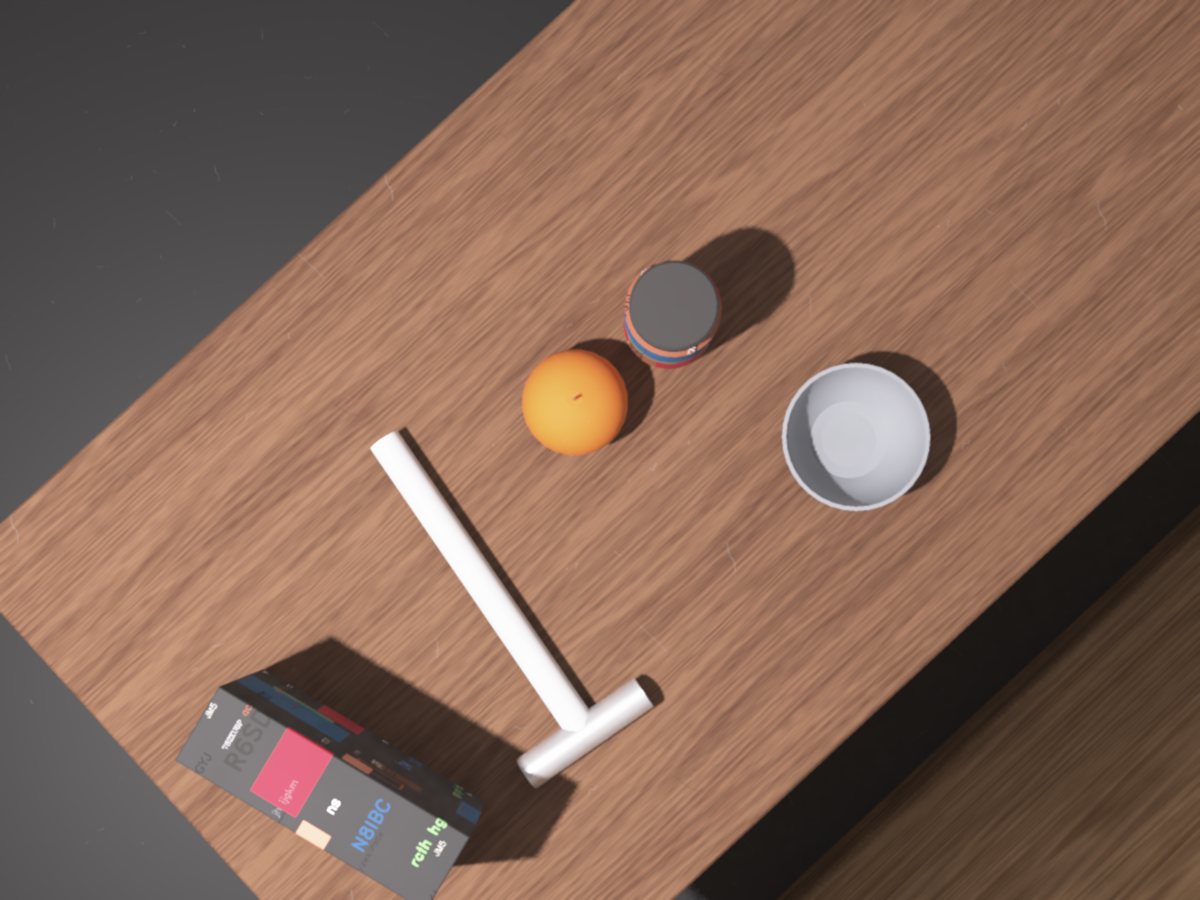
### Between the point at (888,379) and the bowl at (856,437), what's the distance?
around 0.06 m

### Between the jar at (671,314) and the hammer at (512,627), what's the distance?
around 0.28 m

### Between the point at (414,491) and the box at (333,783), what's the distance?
around 0.25 m

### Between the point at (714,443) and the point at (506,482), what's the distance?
around 0.17 m

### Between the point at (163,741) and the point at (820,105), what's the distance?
around 0.71 m

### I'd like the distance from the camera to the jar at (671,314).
around 1.34 m

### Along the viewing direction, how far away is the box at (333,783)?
around 1.29 m

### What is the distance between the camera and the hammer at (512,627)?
around 1.44 m

